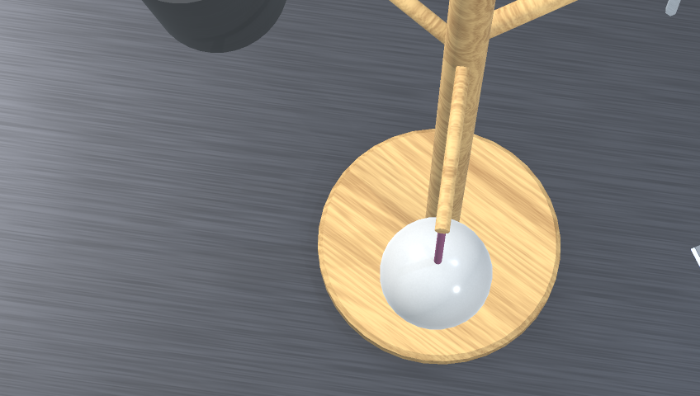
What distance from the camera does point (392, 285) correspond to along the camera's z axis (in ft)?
3.294

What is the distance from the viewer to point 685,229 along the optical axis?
4.134 ft

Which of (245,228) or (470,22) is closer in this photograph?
(470,22)

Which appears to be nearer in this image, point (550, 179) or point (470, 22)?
point (470, 22)

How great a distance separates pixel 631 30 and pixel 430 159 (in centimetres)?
16.0

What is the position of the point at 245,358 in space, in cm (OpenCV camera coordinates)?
(-6.4, 9.8, 123.5)

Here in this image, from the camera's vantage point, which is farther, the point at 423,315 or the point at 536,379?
the point at 536,379

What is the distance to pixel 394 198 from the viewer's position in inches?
49.30

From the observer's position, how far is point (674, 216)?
126.3 centimetres

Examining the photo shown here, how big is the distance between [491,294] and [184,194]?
0.664 ft

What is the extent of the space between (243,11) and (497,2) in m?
0.346

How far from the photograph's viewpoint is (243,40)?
1038 millimetres

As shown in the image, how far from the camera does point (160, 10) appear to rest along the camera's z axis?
97.8cm

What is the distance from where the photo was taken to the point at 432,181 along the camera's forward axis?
1.120m

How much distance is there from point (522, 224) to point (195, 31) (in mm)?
317

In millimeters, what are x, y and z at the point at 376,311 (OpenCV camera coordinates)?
(16, 69, 1230)

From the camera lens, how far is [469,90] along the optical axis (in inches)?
38.31

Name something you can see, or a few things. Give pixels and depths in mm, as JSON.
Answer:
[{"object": "ball", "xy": [432, 282], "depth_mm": 992}]
